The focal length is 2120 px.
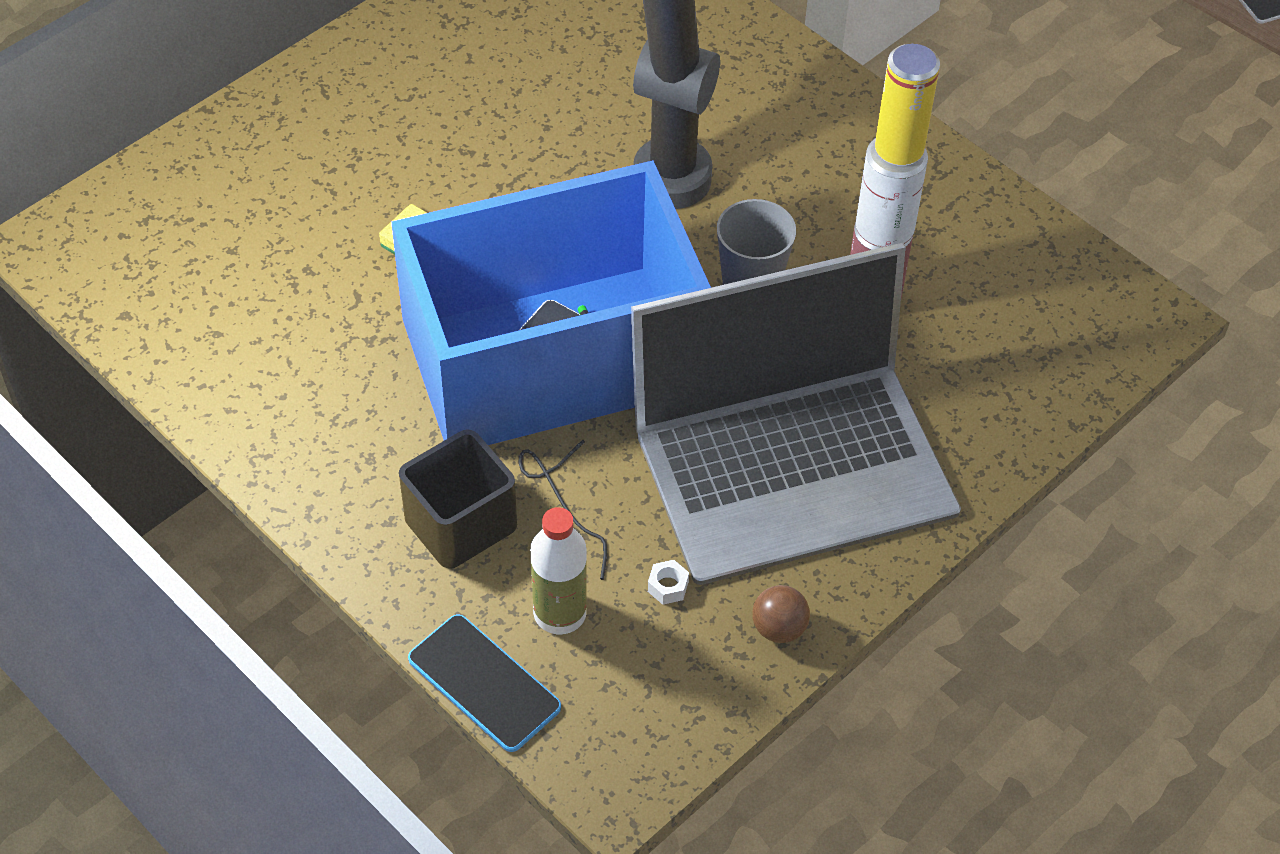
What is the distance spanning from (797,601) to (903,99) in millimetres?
526

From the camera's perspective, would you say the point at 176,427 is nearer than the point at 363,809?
No

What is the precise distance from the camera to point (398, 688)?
2.984 meters

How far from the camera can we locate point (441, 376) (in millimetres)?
2210

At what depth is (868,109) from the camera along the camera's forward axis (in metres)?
2.646

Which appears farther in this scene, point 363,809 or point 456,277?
point 456,277

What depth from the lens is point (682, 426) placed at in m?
2.340

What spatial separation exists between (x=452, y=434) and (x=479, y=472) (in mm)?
54

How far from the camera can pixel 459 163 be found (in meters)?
2.580

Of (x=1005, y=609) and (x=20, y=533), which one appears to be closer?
(x=20, y=533)

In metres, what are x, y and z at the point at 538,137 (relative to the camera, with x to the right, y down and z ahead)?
(-0.125, -0.356, 2.608)

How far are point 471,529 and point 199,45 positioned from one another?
30.09 inches

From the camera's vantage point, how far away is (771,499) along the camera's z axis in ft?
7.497

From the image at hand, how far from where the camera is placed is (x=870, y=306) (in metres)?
2.305

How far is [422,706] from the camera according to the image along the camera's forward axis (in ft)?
9.738

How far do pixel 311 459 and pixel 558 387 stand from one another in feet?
0.931

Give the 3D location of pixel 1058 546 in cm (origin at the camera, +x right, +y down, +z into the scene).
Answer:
(62.1, 17.7, 314.3)
